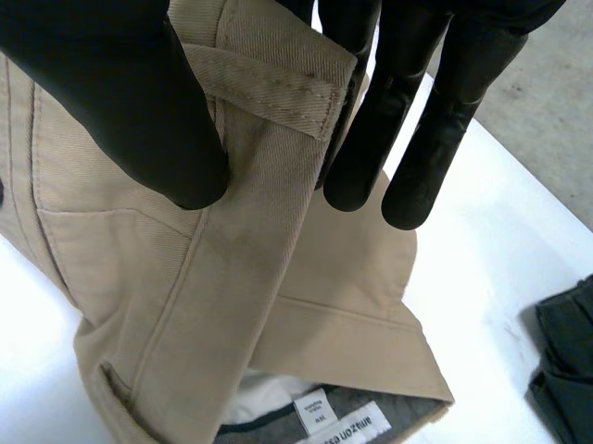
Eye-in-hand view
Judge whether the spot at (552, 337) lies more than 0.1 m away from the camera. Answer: yes
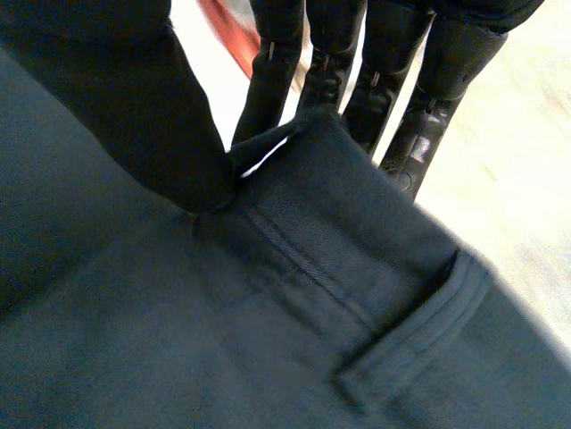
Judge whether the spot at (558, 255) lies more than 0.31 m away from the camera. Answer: yes
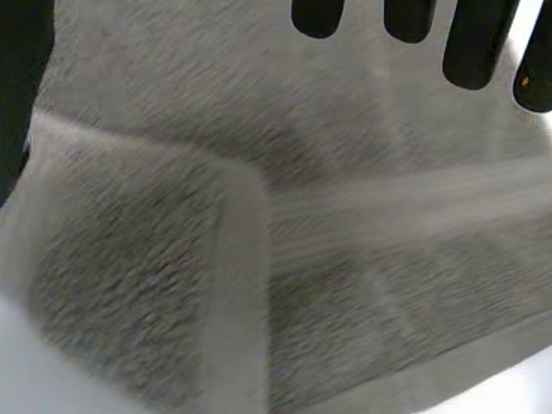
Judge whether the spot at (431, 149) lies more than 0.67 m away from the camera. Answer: no
